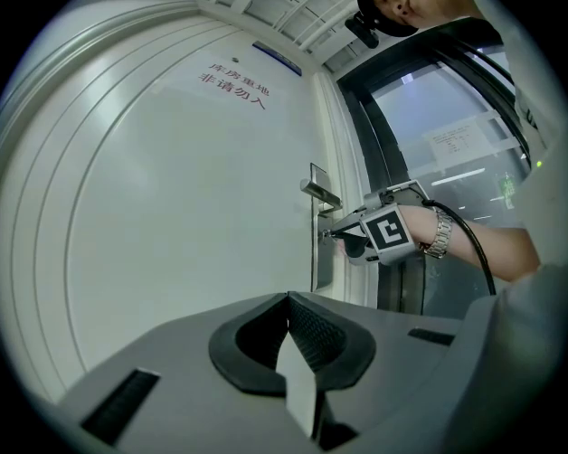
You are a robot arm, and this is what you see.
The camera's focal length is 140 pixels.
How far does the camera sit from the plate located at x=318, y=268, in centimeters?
29.7

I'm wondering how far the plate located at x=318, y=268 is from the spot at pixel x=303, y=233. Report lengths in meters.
0.086

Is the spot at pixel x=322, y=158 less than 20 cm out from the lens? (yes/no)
no

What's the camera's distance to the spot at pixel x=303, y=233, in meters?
0.296

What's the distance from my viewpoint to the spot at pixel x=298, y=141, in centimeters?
34.1

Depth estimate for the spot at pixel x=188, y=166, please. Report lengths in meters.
0.176

